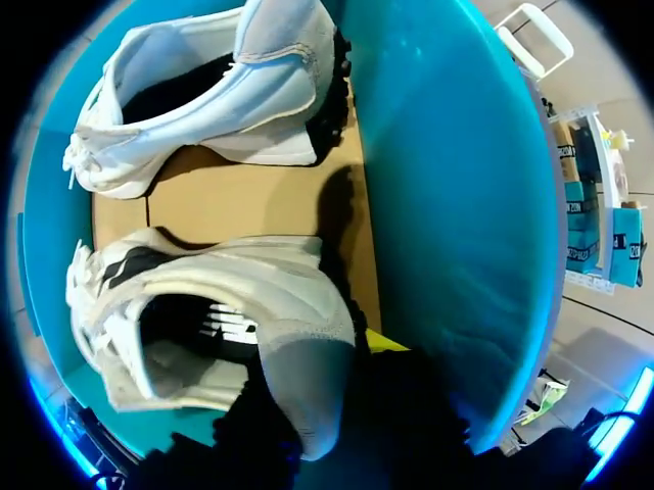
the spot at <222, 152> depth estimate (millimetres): 125
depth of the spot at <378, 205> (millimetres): 135
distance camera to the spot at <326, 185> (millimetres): 152
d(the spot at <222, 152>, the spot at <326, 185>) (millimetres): 82
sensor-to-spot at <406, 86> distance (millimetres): 62
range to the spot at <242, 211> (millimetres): 150
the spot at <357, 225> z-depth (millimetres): 158
